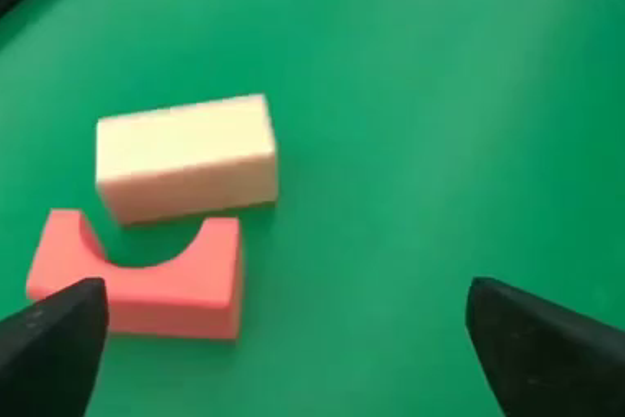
**For a student exercise: find the displacement, in the gripper frame, from the fingertips to the cream block at pixel x=187, y=161. Use cm.**
2.6 cm left, 1.8 cm up, 5.6 cm forward

**Along the gripper's forward direction, how far do the fingertips have left to the red arch block at pixel x=141, y=273? Use cm.**
3.6 cm

**distance left right from fingers to the red arch block at pixel x=141, y=273? Use cm.**
3.7 cm left

